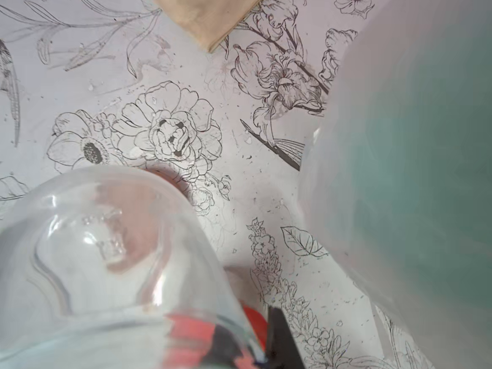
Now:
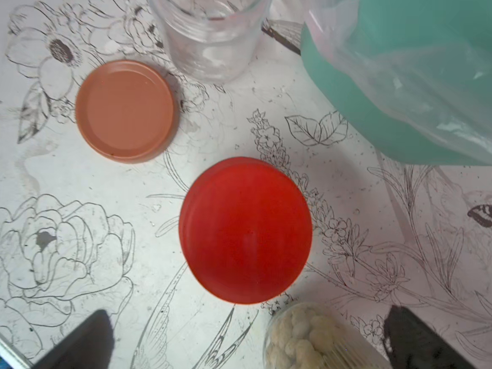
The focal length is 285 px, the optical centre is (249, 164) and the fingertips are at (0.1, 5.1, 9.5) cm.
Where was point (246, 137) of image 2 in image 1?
[243, 243]
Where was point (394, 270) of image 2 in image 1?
out of view
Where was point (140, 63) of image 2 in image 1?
[156, 168]
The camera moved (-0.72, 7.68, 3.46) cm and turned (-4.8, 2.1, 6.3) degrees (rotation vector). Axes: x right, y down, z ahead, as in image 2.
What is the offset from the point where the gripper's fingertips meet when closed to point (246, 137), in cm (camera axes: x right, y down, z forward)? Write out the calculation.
In image 1: (243, 243)
Lens distortion: small, but non-square pixels can throw off triangulation
Depth ≈ 27.3 cm
Right of the camera ≈ -0.3 cm
Down from the camera ≈ -2.4 cm
From the fingertips = (right, down, depth) - fingertips = (-0.3, -2.4, 27.3) - (0.1, 5.1, 9.5) = (-0.4, -7.5, 17.8) cm
Is that point where the fingertips would close? no
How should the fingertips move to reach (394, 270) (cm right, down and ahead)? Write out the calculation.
In image 1: out of view, so can't triangulate
Depth ≈ 28.8 cm
Right of the camera ≈ 14.7 cm
Down from the camera ≈ 10.0 cm
From the fingertips = (right, down, depth) - fingertips = (14.7, 10.0, 28.8) - (0.1, 5.1, 9.5) = (14.6, 4.9, 19.3) cm
Is that point where the fingertips would close? no
